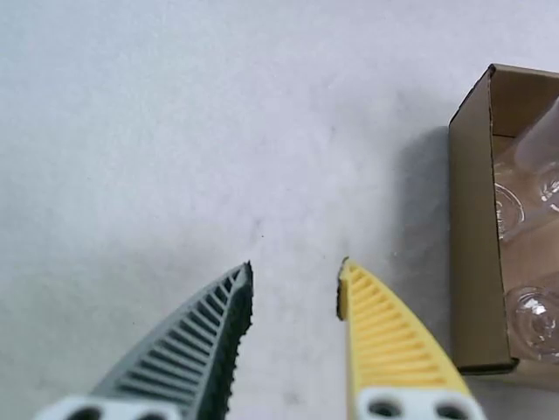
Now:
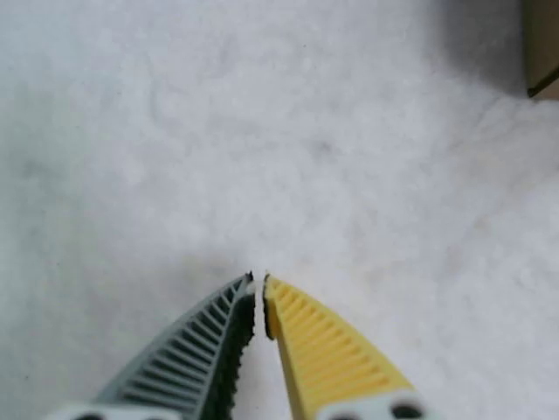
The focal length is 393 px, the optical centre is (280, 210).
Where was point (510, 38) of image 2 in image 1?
[439, 307]
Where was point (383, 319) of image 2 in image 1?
out of view
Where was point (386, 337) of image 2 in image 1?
out of view
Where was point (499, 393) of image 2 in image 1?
out of view
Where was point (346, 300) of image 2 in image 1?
out of view
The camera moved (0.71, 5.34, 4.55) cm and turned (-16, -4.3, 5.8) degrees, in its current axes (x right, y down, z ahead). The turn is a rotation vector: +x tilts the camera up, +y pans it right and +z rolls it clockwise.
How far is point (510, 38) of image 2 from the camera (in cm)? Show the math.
In image 1: (439, 307)
Lens distortion: small
Without the rotation = (439, 307) rotated by (16, 4.3, -5.8) degrees = (474, 179)
Disparity in y = 179 - 38 = 141 px
Pixels from centre = 179 - 210 = -31 px
Depth = (focal length * move down - pixels from centre * move ahead) / disparity = (393 * 5.34 - (-31) * 4.55) / 141 = (2098.62 - (-141.05)) / 141 = 2239.67 / 141 = 15.9 cm
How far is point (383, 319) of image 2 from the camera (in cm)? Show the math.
In image 1: out of view, so can't triangulate
Depth ≈ 13.9 cm
